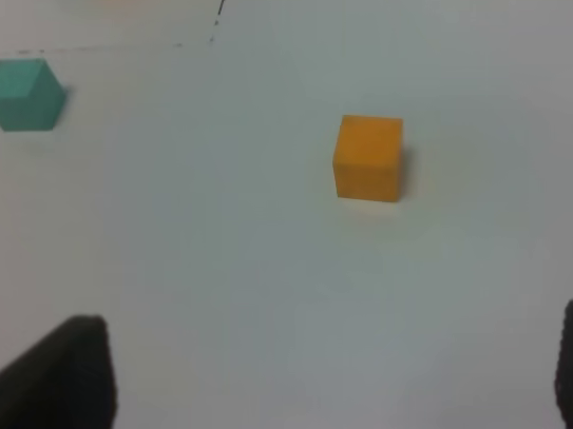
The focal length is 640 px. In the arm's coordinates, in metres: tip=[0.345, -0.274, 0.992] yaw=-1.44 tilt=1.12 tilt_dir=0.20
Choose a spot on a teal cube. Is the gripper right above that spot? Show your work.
Teal cube: pixel (20, 93)
Going straight down, the gripper lands: below the image
Gap right in the image: about -0.229 m
Gap up in the image: about 0.305 m
Image right, in the arm's axes = (cos(yaw), sin(yaw)) = (cos(-1.44), sin(-1.44)) = (0.130, -0.991)
Image up, in the arm's axes = (-sin(yaw), cos(yaw)) = (0.991, 0.130)
Move = gap right * image right + gap up * image up = -0.229 * (0.130, -0.991) + 0.305 * (0.991, 0.130) = (0.272, 0.267) m
New position = tip + move = (0.345, -0.274) + (0.272, 0.267) = (0.617, -0.007) m
Length of the move = sqrt(0.272^2 + 0.267^2) = 0.381 m
Lined up (within 0.02 m)? 0.381 >= 0.02, so no
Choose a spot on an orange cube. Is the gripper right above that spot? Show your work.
Orange cube: pixel (369, 158)
Going straight down, the gripper lands: below the image
Gap right in the image: about 0.018 m
Gap up in the image: about 0.211 m
Image right, in the arm's axes = (cos(yaw), sin(yaw)) = (cos(-1.44), sin(-1.44)) = (0.130, -0.991)
Image up, in the arm's axes = (-sin(yaw), cos(yaw)) = (0.991, 0.130)
Move = gap right * image right + gap up * image up = 0.018 * (0.130, -0.991) + 0.211 * (0.991, 0.130) = (0.211, 0.010) m
New position = tip + move = (0.345, -0.274) + (0.211, 0.010) = (0.556, -0.264) m
Length of the move = sqrt(0.211^2 + 0.010^2) = 0.211 m
Lined up (within 0.02 m)? 0.211 >= 0.02, so no
